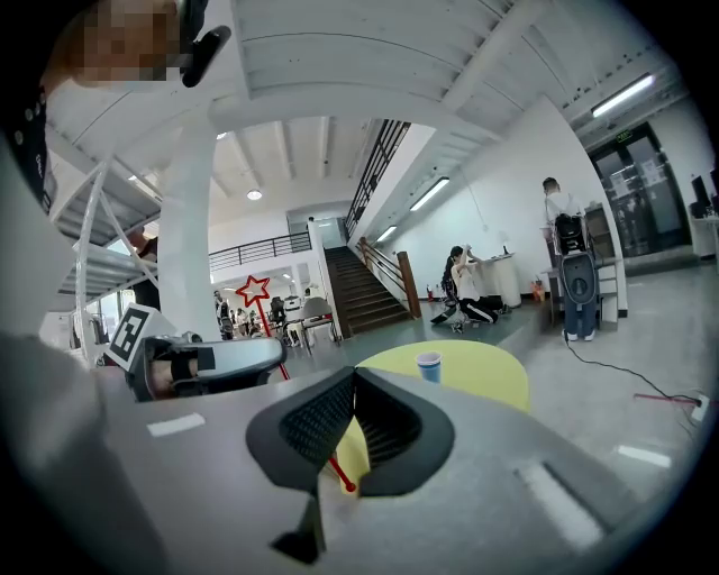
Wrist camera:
In this photo, of pixel (430, 228) and pixel (303, 344), the one closer to the camera is pixel (303, 344).
From the viewpoint of this photo, pixel (266, 226) is 6.2m away.
In this photo, of pixel (403, 195) and pixel (330, 319), the more distant one is pixel (403, 195).
Measured from the camera, pixel (216, 256) is 5.5m away.
The real-world distance between pixel (290, 209) and pixel (330, 319) is approximately 6.0m.
In this image, the depth of pixel (290, 209) is roughly 6.5m.
